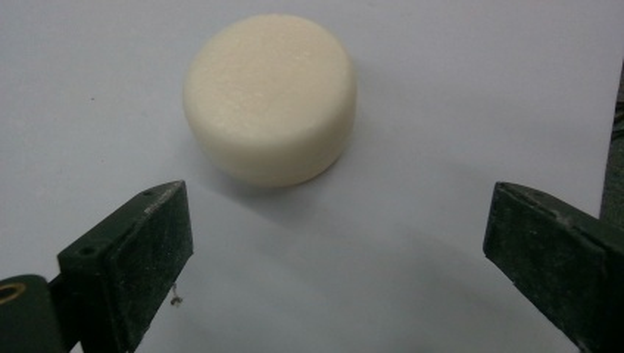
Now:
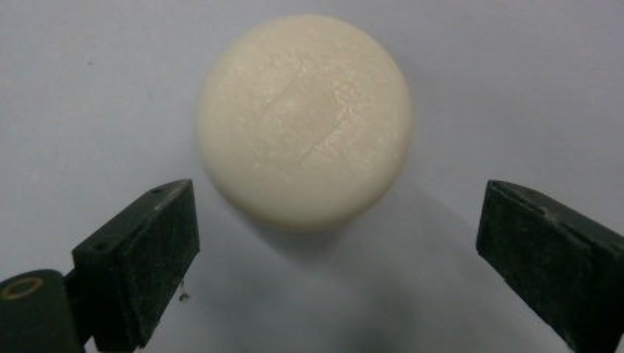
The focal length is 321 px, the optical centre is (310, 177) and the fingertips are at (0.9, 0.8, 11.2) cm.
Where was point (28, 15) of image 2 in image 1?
[42, 73]
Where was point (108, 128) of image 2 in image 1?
[107, 144]
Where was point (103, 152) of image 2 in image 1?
[103, 163]
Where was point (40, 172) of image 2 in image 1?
[45, 188]
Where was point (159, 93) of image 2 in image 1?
[152, 111]
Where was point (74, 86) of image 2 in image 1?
[78, 117]
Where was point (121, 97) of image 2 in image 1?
[119, 119]
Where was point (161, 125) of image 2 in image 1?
[154, 134]
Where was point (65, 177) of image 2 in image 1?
[67, 189]
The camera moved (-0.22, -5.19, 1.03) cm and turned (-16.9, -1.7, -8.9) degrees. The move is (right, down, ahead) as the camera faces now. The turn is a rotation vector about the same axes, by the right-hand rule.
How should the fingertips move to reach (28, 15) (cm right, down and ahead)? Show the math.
Match in image 1: (42, 73)
Lens distortion: small
With the camera's turn undone = (42, 73) rotated by (16.9, 1.7, 8.9) degrees = (42, -91)
Parallax in y = -91 - 15 = -106 px
Pixels from centre = -91 - 177 = -268 px
Depth = (focal length * move down - pixels from centre * move ahead) / parallax = (321 * (-5.19) - (-268) * 1.03) / (-106) = (-1665.99 - (-276.04)) / (-106) = -1389.95 / (-106) = 13.1 cm
Right of the camera = (x - centre x) * depth / focal length = (28 - 310) * 13.1 / 321 = -11.5 cm
Down from the camera = (y - centre y) * depth / focal length = (15 - 177) * 13.1 / 321 = -6.6 cm
From the fingertips = (right, down, depth) - fingertips = (-11.5, -6.6, 13.1) - (0.9, 0.8, 11.2) = (-12.4, -7.4, 1.9) cm
Would the fingertips close on that exact spot? no
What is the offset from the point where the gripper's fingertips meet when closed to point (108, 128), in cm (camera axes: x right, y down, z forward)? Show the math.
Match in image 1: (107, 144)
Lens distortion: small
With the camera's turn undone = (107, 144) rotated by (16.9, 1.7, 8.9) degrees = (118, 10)
Parallax in y = 10 - 128 = -118 px
Pixels from centre = 10 - 177 = -167 px
Depth = (focal length * move down - pixels from centre * move ahead) / parallax = (321 * (-5.19) - (-167) * 1.03) / (-118) = (-1665.99 - (-172.01)) / (-118) = -1493.98 / (-118) = 12.7 cm
Right of the camera = (x - centre x) * depth / focal length = (108 - 310) * 12.7 / 321 = -8.0 cm
Down from the camera = (y - centre y) * depth / focal length = (128 - 177) * 12.7 / 321 = -1.9 cm
From the fingertips = (right, down, depth) - fingertips = (-8.0, -1.9, 12.7) - (0.9, 0.8, 11.2) = (-8.9, -2.7, 1.5) cm
Would the fingertips close on that exact spot? no
